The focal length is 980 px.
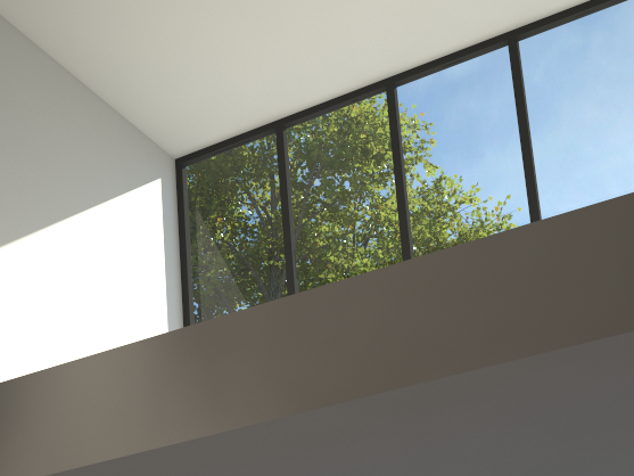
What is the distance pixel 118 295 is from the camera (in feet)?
22.2

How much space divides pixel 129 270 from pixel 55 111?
1.04 m

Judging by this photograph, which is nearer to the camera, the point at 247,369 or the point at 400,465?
the point at 247,369

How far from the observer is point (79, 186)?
6782mm

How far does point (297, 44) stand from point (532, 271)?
3721 millimetres

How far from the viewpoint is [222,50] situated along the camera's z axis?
7.02 metres

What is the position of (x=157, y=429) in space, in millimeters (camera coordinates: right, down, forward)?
(-676, 780, 4146)

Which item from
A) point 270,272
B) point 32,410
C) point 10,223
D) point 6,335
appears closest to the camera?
point 32,410

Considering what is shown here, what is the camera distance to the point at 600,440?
14.5ft

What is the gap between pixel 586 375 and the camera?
368 centimetres

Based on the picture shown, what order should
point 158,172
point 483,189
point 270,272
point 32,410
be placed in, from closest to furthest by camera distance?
1. point 32,410
2. point 483,189
3. point 270,272
4. point 158,172

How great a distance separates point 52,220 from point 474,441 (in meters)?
3.25

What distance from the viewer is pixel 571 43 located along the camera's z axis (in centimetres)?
675

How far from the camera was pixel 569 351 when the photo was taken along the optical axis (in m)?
3.47

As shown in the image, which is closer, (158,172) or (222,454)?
(222,454)

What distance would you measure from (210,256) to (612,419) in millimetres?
3961

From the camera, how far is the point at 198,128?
7690 millimetres

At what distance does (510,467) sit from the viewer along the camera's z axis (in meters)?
4.73

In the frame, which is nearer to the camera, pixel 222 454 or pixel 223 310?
pixel 222 454

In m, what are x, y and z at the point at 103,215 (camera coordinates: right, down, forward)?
(-1.39, -0.12, 6.91)

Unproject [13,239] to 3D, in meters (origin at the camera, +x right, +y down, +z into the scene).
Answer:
(-1.73, 0.04, 6.03)

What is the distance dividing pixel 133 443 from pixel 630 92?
12.7 ft

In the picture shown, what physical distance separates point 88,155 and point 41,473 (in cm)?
304
